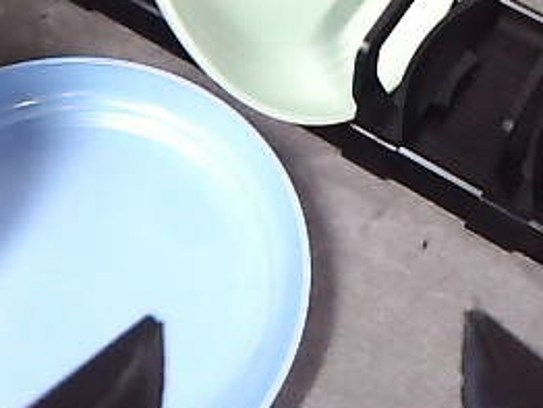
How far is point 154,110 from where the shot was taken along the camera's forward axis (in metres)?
0.419

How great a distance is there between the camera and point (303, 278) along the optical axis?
1.236 ft

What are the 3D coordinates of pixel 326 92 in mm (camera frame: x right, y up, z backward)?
(24, 49, -406)

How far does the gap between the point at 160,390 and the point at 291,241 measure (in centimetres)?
26.9

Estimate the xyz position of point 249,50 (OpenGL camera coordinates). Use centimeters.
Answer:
(-0.9, 6.4, -38.6)

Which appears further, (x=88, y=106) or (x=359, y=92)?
(x=88, y=106)

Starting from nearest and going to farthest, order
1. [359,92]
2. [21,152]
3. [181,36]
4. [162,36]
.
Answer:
[181,36] → [359,92] → [21,152] → [162,36]

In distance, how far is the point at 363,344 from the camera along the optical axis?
0.392 meters

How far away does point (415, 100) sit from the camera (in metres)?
0.419

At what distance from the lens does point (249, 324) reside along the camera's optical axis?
0.387m

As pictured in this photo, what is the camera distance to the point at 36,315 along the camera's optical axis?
1.271 ft

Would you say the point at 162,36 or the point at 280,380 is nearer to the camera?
the point at 280,380

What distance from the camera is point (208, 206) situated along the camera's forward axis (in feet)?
1.340

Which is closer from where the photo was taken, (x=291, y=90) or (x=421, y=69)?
(x=291, y=90)

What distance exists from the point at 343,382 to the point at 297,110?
0.112 metres

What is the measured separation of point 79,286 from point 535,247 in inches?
7.61

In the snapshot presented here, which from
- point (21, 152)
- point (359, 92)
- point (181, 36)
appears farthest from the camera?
point (21, 152)

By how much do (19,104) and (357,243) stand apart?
0.533 ft

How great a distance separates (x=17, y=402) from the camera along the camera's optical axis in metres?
0.372

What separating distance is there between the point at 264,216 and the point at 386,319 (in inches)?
2.66

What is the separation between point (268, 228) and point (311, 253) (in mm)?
25

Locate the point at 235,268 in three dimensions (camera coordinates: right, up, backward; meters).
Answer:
(-0.015, -0.027, -0.398)

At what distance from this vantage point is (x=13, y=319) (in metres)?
0.386
